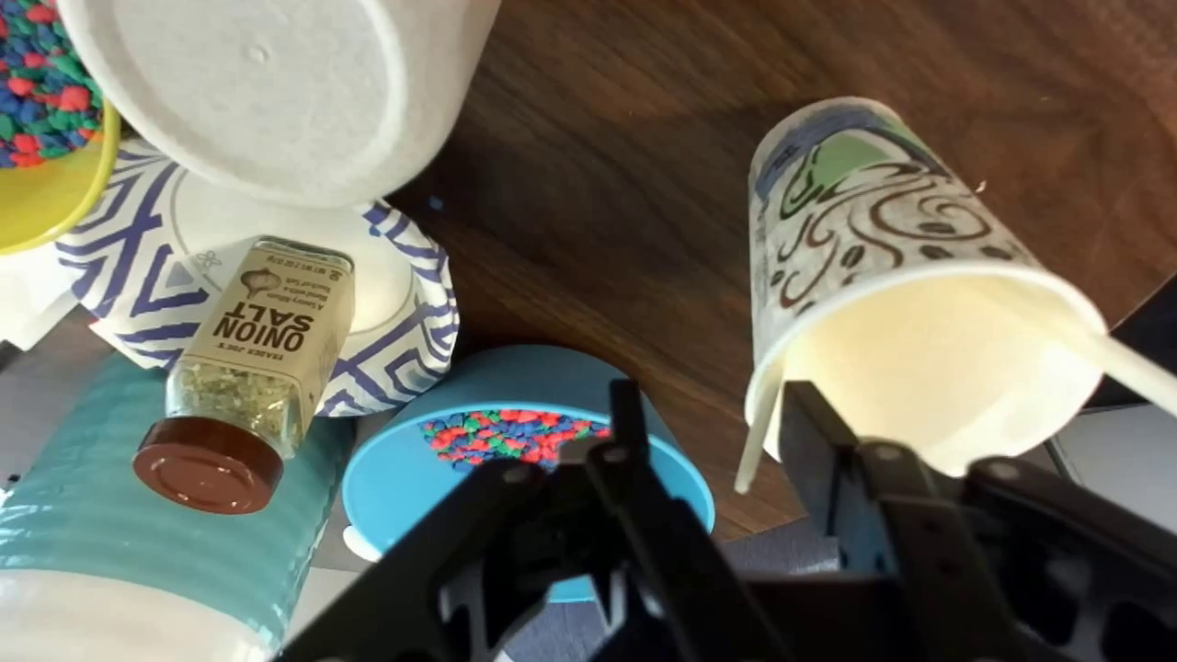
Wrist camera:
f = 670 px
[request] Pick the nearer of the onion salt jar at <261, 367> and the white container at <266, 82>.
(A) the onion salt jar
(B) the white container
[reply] (B)
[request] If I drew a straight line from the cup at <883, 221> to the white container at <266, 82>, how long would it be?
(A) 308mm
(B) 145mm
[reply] (B)
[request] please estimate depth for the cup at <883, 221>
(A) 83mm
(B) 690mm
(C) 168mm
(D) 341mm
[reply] (C)
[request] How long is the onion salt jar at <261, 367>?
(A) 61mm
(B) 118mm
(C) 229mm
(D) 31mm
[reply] (B)
